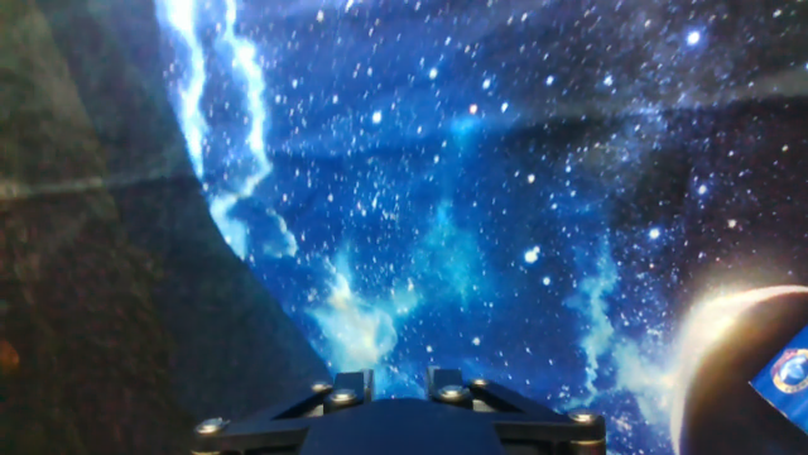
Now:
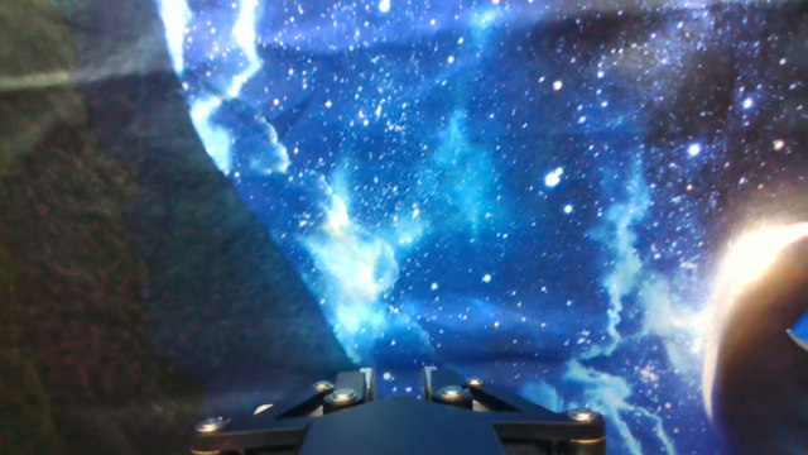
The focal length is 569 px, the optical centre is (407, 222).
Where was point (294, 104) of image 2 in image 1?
[301, 199]
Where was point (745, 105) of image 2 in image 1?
[700, 191]
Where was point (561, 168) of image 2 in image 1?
[537, 247]
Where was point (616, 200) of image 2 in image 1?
[588, 274]
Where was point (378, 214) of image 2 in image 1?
[377, 288]
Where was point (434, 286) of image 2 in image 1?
[429, 349]
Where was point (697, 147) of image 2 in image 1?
[657, 231]
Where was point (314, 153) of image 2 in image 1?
[319, 239]
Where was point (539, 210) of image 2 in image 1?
[521, 283]
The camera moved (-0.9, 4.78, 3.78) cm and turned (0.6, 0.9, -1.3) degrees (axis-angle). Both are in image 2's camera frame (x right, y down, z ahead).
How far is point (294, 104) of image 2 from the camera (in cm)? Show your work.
Same point in image 1: (301, 199)
Lens distortion: small
Without the rotation = (301, 199) rotated by (-0.6, -0.9, 1.3) degrees = (292, 202)
Parallax in y = 202 - 104 = 98 px
Pixels from centre = 202 - 222 = -20 px
Depth = (focal length * move down - pixels from centre * move ahead) / parallax = (569 * 4.78 - (-20) * 3.78) / 98 = (2719.82 - (-75.6)) / 98 = 2795.42 / 98 = 28.5 cm
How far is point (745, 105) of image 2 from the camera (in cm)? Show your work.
Same point in image 1: (700, 191)
Lens distortion: small
Without the rotation = (700, 191) rotated by (-0.6, -0.9, 1.3) degrees = (689, 204)
Parallax in y = 204 - 105 = 99 px
Pixels from centre = 204 - 222 = -18 px
Depth = (focal length * move down - pixels from centre * move ahead) / parallax = (569 * 4.78 - (-18) * 3.78) / 99 = (2719.82 - (-68.04)) / 99 = 2787.86 / 99 = 28.2 cm
